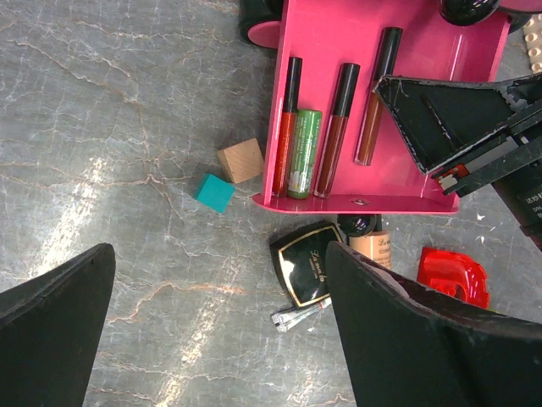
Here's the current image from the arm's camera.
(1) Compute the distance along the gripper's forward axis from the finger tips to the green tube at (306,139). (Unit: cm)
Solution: 13.0 cm
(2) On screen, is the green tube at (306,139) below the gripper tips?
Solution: No
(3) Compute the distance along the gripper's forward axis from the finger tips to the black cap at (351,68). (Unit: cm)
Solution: 16.7 cm
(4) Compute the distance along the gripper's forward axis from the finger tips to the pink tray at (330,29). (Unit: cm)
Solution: 18.7 cm
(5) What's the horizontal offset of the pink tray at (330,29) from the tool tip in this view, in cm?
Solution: 8.2 cm right
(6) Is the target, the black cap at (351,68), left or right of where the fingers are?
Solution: Right
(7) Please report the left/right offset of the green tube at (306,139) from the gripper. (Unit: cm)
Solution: 6.4 cm right
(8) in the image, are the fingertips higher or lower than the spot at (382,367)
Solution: Higher
